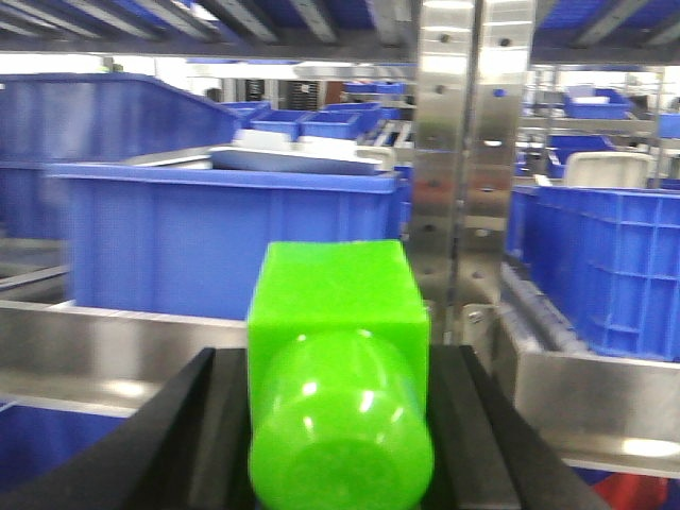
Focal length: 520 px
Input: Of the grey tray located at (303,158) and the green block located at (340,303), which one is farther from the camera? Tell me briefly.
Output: Probably the grey tray.
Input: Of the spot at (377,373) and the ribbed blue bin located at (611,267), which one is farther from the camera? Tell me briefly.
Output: Probably the ribbed blue bin located at (611,267).
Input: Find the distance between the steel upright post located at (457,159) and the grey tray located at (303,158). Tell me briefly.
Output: Somewhere around 16.6 centimeters.
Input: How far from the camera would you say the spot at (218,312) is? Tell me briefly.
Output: Close to 54.6 centimeters.
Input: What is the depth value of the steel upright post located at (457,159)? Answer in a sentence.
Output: The steel upright post located at (457,159) sits about 56.5 centimeters away.
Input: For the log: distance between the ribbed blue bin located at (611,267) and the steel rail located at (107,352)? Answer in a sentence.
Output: They're about 51.3 centimeters apart.
